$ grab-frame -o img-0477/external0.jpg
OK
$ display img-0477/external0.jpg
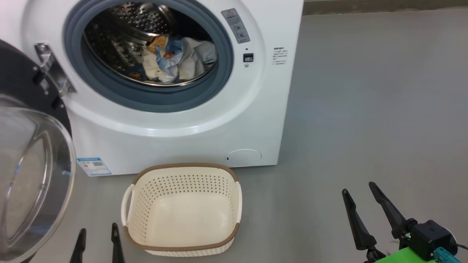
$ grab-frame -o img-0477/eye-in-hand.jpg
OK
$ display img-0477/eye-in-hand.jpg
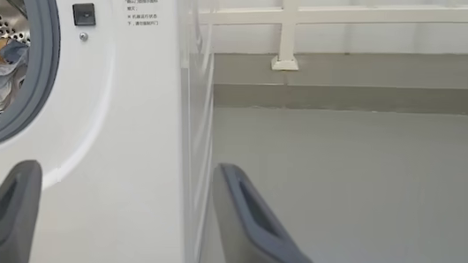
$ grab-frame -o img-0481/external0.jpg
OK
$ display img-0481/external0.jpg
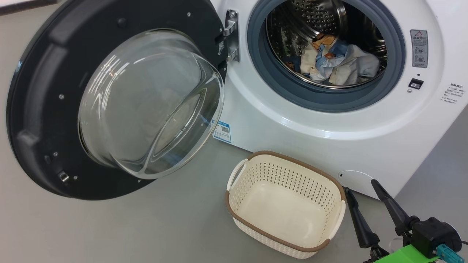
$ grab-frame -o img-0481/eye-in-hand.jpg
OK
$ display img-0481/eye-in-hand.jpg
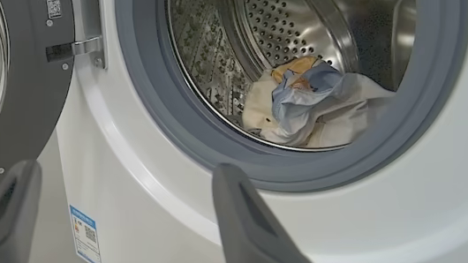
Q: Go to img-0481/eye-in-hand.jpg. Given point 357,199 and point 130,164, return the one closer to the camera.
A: point 357,199
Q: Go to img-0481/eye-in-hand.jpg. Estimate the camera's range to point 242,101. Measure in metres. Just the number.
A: 0.607
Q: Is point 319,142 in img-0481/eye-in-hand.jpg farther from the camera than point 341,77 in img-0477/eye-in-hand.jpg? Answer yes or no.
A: no
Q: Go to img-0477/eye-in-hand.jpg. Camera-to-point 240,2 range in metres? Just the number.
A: 1.196
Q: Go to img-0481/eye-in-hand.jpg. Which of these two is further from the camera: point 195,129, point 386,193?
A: point 195,129
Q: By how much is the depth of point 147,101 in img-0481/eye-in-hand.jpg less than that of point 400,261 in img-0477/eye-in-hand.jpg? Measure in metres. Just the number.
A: 0.283
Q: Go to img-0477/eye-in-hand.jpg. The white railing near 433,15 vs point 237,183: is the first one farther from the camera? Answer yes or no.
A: yes
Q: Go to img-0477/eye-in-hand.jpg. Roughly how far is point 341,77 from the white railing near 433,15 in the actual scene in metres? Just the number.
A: 0.253
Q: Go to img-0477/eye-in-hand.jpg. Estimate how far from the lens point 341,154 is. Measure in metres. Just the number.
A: 1.069
